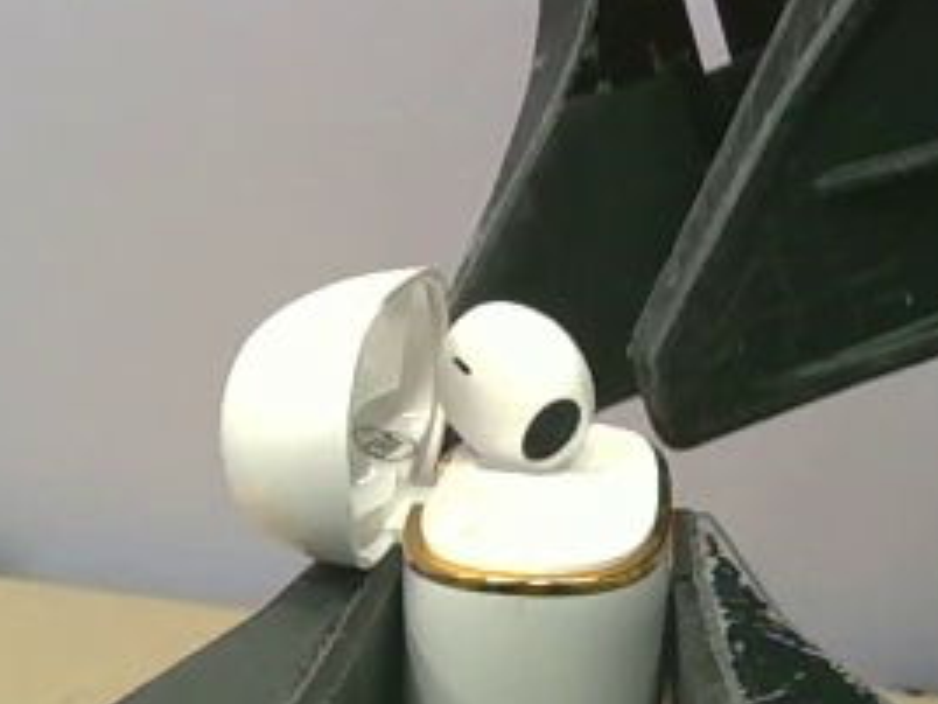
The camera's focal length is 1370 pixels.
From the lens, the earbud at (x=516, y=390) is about 4.7 inches away.
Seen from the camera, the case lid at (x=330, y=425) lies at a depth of 4.1 inches.
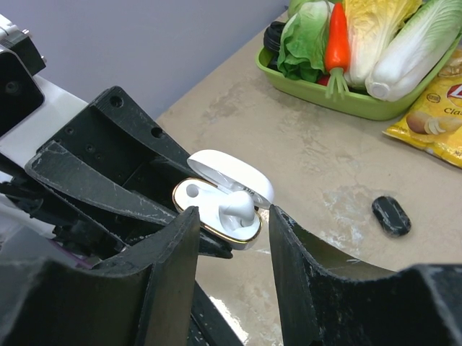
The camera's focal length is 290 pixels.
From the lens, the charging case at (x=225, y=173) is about 5.9 inches away.
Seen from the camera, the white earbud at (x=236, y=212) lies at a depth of 5.7 inches.
